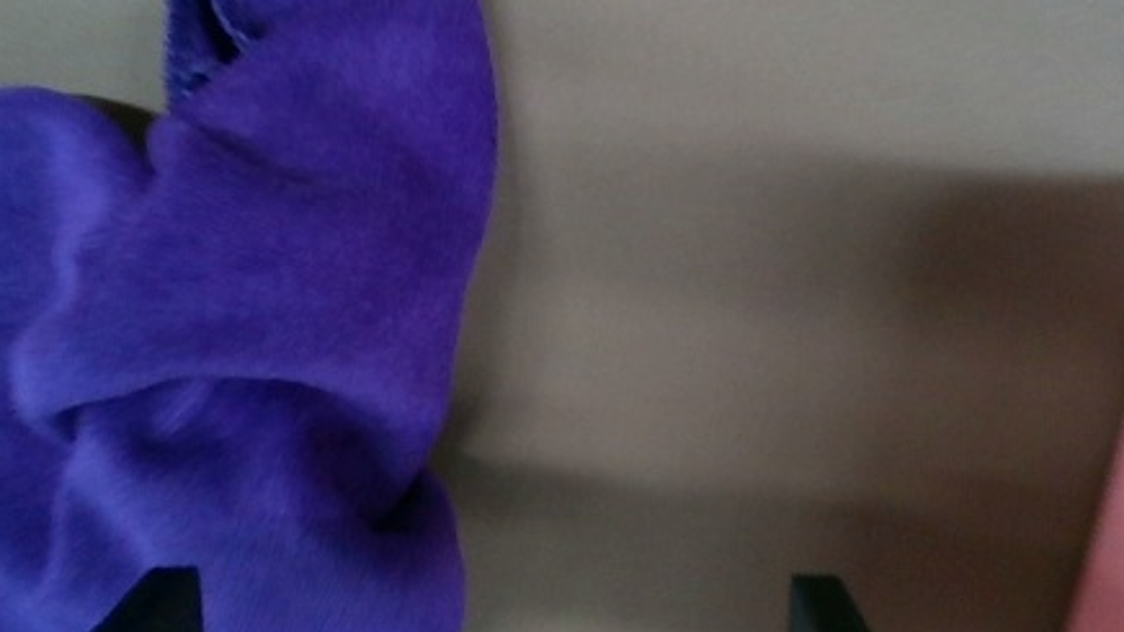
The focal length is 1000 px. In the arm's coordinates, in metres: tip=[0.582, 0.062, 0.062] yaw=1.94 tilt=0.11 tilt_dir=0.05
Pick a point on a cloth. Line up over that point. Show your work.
Cloth: pixel (127, 357)
Where the gripper would land: (529, 437)
Offset right in the image ≈ -0.064 m
Offset up in the image ≈ 0.038 m
Image right, in the arm's axes = (cos(yaw), sin(yaw)) = (cos(1.94), sin(1.94)) = (-0.361, 0.933)
Image up, in the arm's axes = (-sin(yaw), cos(yaw)) = (-0.933, -0.361)
Move = offset right × image right + offset up × image up = -0.064 × (-0.361, 0.933) + 0.038 × (-0.933, -0.361) = (-0.012, -0.073) m
Target = tip + move = (0.582, 0.062) + (-0.012, -0.073) = (0.570, -0.011) m
Distance to move = √((-0.012)² + (-0.073)²) = 0.074 m
Lined up before the move (within 0.02 m)? 0.074 ≥ 0.02, so no
